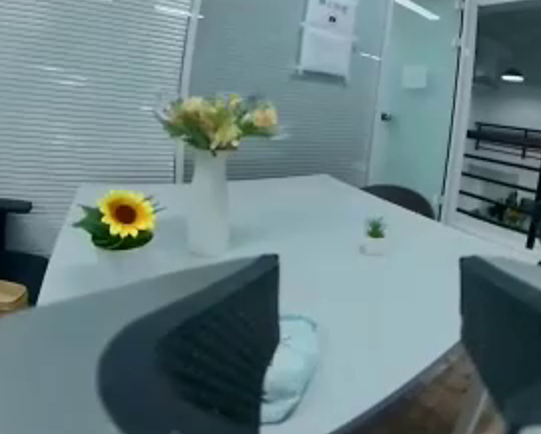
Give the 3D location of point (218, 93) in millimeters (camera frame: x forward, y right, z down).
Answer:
(1290, -249, -520)

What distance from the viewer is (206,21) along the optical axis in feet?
3.74

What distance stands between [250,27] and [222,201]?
949mm

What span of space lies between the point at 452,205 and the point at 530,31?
273.5cm

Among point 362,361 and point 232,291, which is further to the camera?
point 362,361

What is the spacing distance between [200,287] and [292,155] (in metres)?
1.51

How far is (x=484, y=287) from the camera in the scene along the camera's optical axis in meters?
0.07

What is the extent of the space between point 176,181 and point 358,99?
105.7cm

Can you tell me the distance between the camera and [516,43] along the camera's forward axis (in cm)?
260.2

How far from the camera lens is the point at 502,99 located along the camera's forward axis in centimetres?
318.2

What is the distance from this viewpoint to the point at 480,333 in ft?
0.26

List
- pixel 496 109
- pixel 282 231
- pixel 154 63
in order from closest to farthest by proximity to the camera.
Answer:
pixel 282 231 < pixel 154 63 < pixel 496 109

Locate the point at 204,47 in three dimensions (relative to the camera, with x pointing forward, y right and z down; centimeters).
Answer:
(118.6, -31.9, -68.5)

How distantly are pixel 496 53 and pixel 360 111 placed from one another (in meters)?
3.17

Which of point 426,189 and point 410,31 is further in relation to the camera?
point 426,189

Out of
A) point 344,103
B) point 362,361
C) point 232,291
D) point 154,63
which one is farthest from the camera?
point 344,103

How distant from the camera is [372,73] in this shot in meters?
1.57

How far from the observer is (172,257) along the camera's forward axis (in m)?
0.71

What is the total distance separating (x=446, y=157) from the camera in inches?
87.88

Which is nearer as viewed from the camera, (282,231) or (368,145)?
(282,231)

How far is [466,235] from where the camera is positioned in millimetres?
782

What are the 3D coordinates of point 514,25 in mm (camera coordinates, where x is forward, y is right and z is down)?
(2309, 2886, -2210)

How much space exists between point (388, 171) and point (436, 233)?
1.40 m
